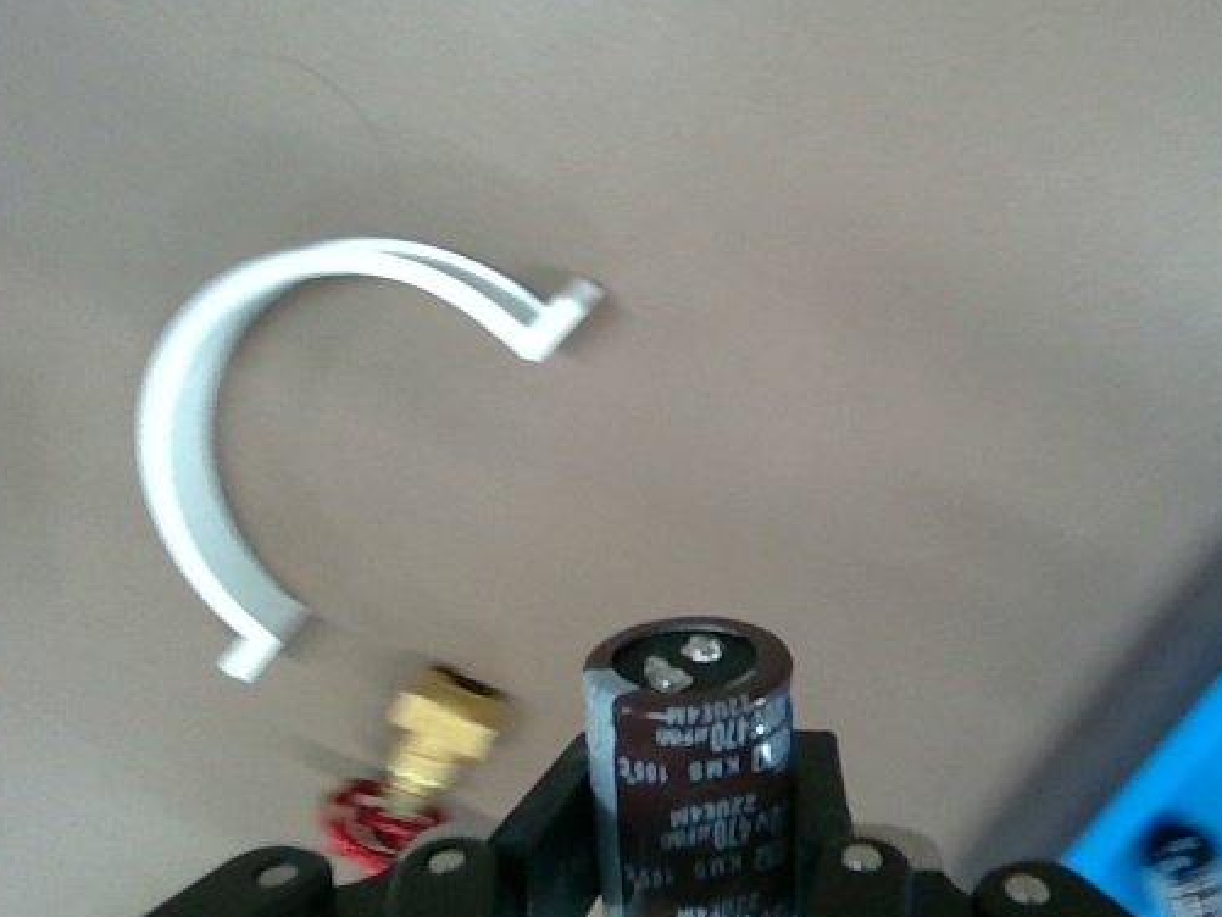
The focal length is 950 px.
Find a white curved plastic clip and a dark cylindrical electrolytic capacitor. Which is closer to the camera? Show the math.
White curved plastic clip: pixel (181, 428), depth ≈ 32.5 cm
Dark cylindrical electrolytic capacitor: pixel (689, 798), depth ≈ 12.6 cm
Compare the depths: 12.6 < 32.5
Closer to the camera: dark cylindrical electrolytic capacitor
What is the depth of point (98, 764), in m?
0.394
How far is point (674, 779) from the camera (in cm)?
12.6
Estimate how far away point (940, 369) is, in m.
0.320
